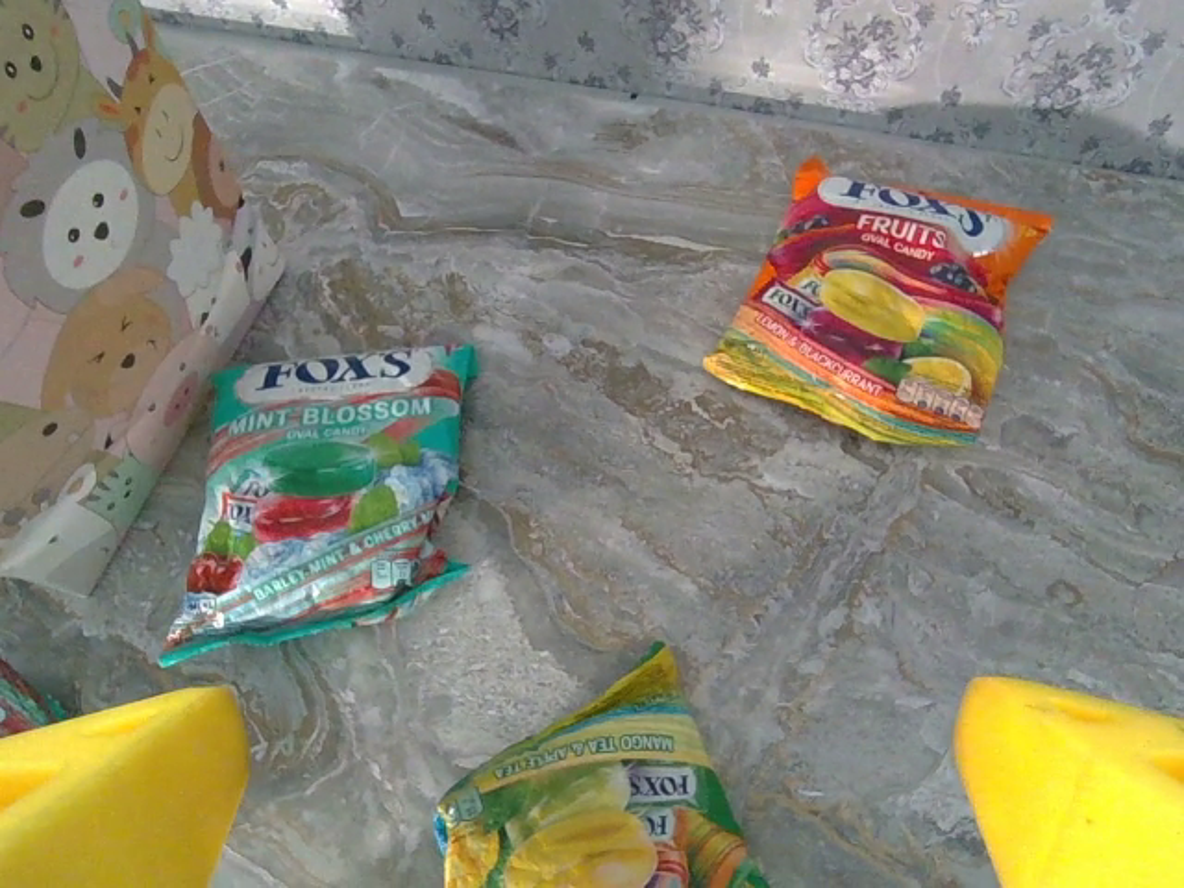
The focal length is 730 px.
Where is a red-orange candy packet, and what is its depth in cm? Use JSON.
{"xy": [870, 319], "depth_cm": 34.6}
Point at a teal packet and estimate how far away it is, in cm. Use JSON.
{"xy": [335, 452], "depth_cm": 32.9}
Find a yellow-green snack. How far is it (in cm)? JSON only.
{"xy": [605, 800], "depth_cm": 25.6}
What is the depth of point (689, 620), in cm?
32.1
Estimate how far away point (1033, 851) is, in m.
0.080
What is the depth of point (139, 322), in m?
0.316
